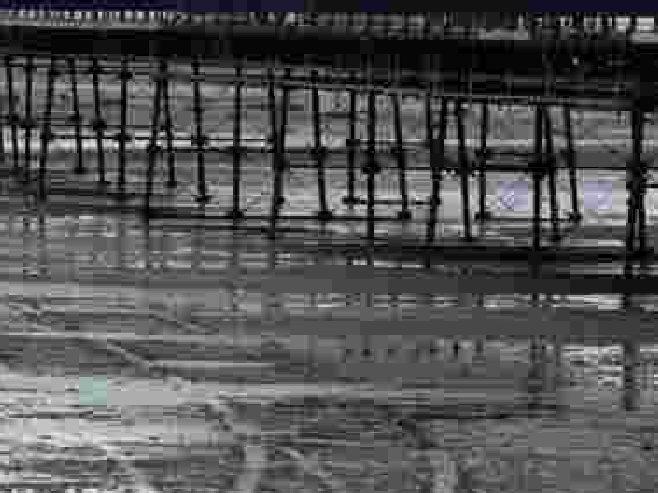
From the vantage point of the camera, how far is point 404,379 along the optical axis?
115 ft

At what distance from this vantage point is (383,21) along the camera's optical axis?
255 ft

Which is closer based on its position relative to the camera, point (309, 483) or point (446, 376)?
point (309, 483)

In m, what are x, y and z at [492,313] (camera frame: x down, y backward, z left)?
(0.89, -43.88, -2.17)

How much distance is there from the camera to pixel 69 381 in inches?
1343

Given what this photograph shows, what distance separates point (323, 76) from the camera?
76921mm

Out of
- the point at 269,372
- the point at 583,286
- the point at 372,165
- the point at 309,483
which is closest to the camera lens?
the point at 309,483

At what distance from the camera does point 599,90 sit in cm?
6127

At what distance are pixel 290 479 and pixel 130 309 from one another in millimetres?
16499

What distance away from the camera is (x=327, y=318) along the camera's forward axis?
42374 mm

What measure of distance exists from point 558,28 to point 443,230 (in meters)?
4.74

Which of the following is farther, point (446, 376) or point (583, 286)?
point (583, 286)

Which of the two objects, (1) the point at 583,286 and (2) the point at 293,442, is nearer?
(2) the point at 293,442

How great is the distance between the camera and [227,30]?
261 feet

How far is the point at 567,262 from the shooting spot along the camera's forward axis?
180 feet

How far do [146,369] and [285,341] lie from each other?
3.90m

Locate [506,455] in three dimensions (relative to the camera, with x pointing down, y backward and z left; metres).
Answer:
(1.83, -28.97, -1.56)

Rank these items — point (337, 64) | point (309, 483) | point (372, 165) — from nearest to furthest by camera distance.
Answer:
1. point (309, 483)
2. point (372, 165)
3. point (337, 64)

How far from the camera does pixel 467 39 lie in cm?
6822

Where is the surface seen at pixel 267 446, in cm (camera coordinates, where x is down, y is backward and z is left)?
(177, -2911, 54)

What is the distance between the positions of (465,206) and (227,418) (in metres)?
27.3

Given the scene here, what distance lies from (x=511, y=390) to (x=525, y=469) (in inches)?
246

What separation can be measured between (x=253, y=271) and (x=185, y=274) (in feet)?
4.64
